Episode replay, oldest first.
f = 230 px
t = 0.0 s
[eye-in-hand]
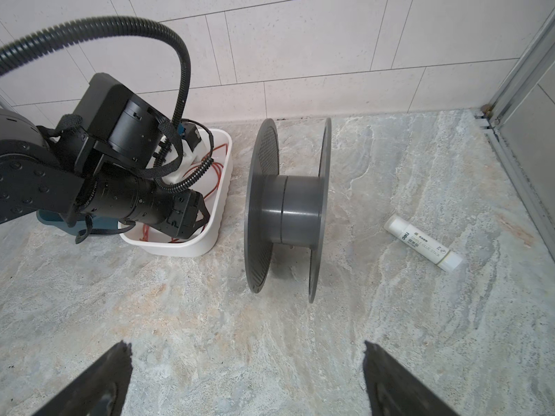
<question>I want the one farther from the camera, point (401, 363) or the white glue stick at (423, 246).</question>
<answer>The white glue stick at (423, 246).</answer>
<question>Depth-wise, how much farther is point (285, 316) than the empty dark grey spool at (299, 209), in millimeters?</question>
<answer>About 62 mm.</answer>
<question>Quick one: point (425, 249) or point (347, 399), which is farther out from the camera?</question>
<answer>Point (425, 249).</answer>
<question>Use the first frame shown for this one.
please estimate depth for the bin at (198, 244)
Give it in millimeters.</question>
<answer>About 344 mm.</answer>
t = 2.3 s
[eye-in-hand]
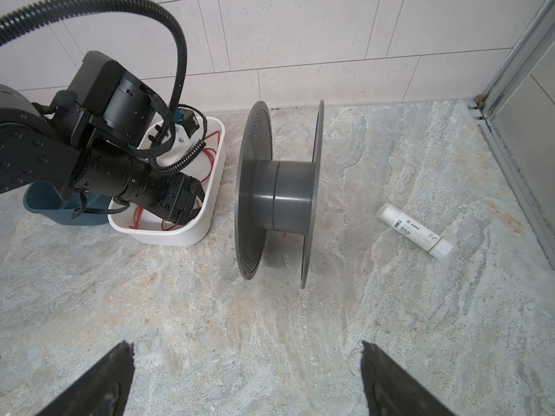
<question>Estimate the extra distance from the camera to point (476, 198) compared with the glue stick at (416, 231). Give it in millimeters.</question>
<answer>About 55 mm.</answer>
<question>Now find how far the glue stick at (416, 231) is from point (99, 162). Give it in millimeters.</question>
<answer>About 396 mm.</answer>
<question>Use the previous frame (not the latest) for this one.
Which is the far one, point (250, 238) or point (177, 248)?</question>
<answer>Point (177, 248).</answer>
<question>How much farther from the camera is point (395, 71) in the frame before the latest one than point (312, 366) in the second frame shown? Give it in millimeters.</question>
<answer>228 mm.</answer>
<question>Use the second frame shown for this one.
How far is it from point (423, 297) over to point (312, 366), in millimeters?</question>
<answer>About 167 mm.</answer>
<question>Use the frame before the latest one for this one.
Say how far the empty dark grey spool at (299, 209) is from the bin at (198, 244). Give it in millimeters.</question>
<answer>About 175 mm.</answer>
